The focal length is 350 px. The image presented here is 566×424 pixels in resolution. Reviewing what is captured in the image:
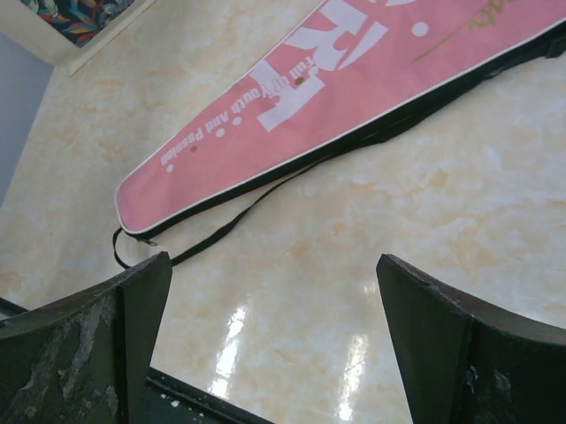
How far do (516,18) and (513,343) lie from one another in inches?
15.05

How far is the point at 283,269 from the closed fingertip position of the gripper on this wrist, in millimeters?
236

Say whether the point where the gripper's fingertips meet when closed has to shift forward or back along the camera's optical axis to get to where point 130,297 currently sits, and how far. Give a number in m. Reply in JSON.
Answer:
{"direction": "back", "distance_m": 0.042}

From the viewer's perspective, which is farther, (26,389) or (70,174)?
(70,174)

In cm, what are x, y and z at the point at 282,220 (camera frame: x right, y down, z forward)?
(0.0, 0.6, 39.6)

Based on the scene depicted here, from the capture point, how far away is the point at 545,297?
0.958 feet

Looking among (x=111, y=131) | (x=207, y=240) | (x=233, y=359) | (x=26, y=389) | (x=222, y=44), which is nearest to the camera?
(x=26, y=389)

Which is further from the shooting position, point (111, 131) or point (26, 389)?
point (111, 131)

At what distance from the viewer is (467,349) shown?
0.262 ft

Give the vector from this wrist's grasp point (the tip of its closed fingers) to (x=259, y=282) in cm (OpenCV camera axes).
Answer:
(-2.2, 5.5, 23.9)

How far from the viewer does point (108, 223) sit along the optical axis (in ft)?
1.612

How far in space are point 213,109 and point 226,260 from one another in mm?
189

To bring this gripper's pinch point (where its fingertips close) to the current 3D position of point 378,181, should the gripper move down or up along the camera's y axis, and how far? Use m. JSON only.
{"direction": "up", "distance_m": 0.056}

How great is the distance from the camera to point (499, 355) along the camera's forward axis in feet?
0.225

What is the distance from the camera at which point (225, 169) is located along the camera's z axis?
39.9 cm

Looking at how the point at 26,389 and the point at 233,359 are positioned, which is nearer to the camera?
the point at 26,389

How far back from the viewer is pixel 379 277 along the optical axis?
0.488ft

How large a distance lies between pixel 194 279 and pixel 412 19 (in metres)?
0.380

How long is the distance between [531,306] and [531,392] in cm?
29.1

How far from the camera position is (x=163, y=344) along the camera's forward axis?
1.357ft

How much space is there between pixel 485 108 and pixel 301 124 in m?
0.188

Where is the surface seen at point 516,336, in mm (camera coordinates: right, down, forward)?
(46, 24, 68)

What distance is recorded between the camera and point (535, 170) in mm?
317

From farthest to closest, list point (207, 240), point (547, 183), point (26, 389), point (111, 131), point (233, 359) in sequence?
point (111, 131) > point (207, 240) > point (233, 359) > point (547, 183) > point (26, 389)

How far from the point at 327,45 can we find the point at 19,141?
60.0 cm

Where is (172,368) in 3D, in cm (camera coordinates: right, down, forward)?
(-13.0, 18.0, 40.2)

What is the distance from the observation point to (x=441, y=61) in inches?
13.59
